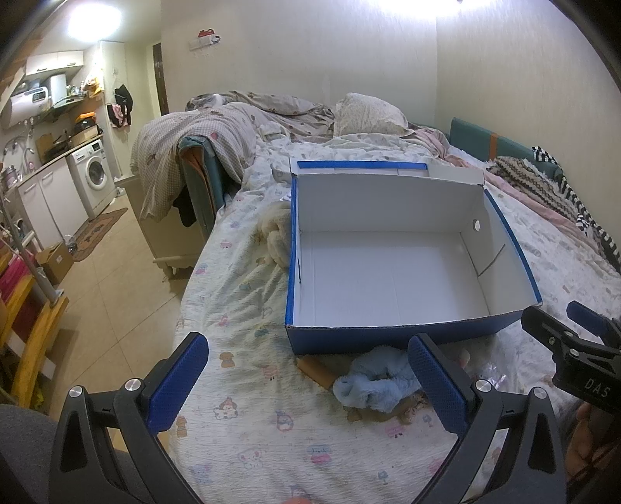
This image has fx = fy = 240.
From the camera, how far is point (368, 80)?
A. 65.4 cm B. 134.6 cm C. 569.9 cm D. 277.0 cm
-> B
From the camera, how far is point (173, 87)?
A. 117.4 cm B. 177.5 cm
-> A
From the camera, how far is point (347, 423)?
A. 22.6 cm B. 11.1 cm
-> A
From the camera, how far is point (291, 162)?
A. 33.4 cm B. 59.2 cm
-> A
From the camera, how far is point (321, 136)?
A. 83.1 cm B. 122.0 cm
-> B
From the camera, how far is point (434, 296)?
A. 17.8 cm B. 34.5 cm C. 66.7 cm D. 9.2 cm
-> B
